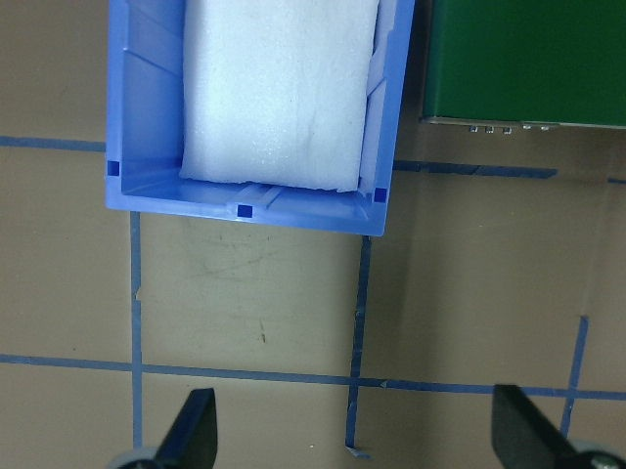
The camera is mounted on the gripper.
Along the hand's own axes, what displacement gets it to the white foam?
(A) left by 4.9 centimeters, then down by 17.8 centimeters, then forward by 26.4 centimeters
(B) right by 4.9 centimeters, then down by 17.8 centimeters, then forward by 26.4 centimeters
(C) left by 4.9 centimeters, then up by 17.8 centimeters, then forward by 26.4 centimeters
(D) right by 4.9 centimeters, then up by 17.8 centimeters, then forward by 26.4 centimeters
=> C
